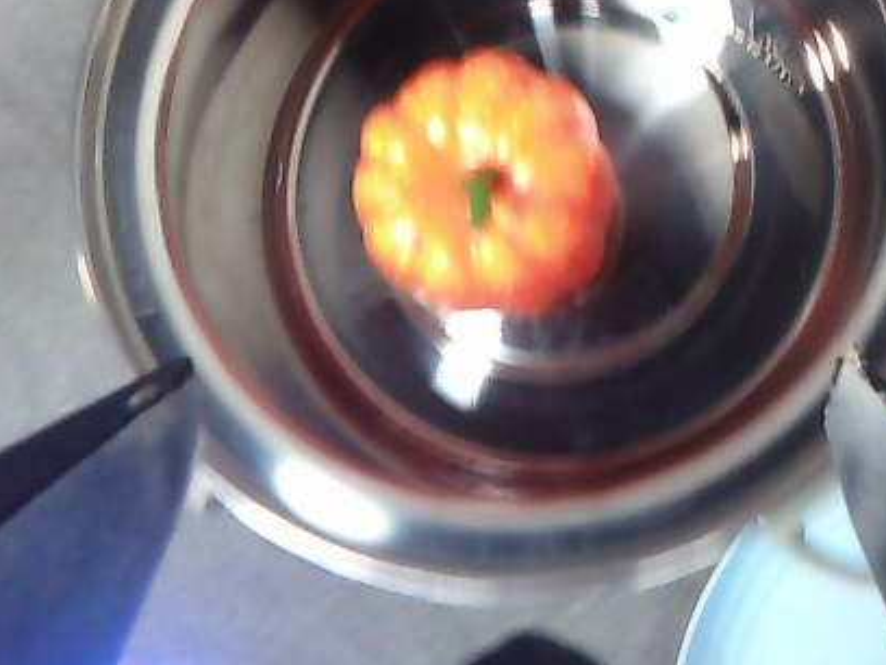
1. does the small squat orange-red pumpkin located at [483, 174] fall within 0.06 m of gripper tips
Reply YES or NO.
NO
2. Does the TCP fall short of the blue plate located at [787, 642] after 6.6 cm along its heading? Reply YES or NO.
YES
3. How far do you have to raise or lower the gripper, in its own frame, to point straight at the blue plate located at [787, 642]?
down: 0.185 m
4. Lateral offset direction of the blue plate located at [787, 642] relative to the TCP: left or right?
right
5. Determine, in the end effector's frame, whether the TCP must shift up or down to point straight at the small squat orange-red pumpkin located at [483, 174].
down
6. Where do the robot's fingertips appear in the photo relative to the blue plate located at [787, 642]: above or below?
above
